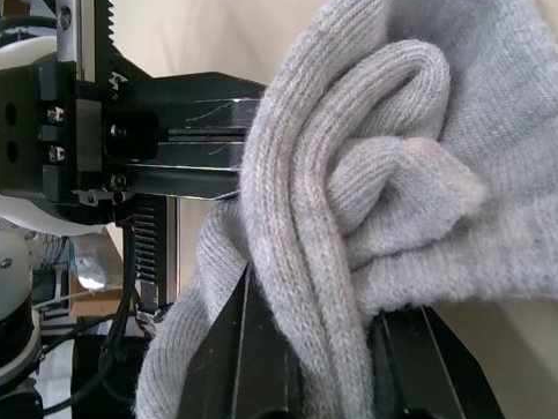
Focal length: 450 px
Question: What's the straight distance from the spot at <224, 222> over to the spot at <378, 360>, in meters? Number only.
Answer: 0.041

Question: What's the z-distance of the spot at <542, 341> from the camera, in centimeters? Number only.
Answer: 7.7

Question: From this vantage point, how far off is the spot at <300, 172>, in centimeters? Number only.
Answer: 7.1

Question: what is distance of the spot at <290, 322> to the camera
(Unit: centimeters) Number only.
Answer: 6.4

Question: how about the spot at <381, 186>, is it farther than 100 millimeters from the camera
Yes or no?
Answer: No.

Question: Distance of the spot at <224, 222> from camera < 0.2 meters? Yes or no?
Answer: Yes.

